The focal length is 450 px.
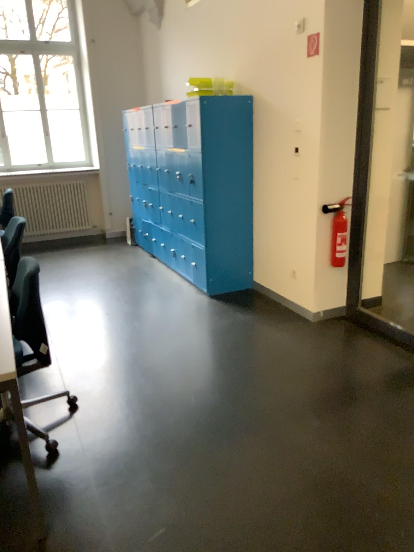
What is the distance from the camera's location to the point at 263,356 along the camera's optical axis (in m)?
3.11

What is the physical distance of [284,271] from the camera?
389 centimetres

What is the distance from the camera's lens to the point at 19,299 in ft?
7.87

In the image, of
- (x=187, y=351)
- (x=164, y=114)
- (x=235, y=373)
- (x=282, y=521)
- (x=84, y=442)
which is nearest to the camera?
(x=282, y=521)

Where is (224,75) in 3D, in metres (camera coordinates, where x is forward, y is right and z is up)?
(4.26, 0.17, 1.83)

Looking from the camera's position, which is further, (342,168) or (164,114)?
(164,114)

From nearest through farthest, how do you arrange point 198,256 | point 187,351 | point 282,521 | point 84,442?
point 282,521, point 84,442, point 187,351, point 198,256

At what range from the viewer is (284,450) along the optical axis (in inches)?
85.4

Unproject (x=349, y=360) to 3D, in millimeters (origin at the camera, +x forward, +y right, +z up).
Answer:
(3002, 952, -599)

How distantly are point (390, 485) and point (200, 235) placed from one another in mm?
2642

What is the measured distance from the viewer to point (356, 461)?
6.83 feet

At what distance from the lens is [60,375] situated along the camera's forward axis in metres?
2.92

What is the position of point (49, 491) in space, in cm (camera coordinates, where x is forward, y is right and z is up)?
(198, -68, -97)

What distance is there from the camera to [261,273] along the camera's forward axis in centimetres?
430

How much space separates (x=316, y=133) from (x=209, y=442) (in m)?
2.21

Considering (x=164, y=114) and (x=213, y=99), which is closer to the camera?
(x=213, y=99)

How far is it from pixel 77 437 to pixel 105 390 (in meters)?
0.45

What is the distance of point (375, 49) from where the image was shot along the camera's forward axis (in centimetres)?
323

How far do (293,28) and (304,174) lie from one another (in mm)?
1044

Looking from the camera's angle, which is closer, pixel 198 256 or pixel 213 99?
pixel 213 99

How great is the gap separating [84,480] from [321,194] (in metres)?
2.47

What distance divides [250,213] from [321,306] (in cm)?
114

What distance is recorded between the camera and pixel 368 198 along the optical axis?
11.7 ft
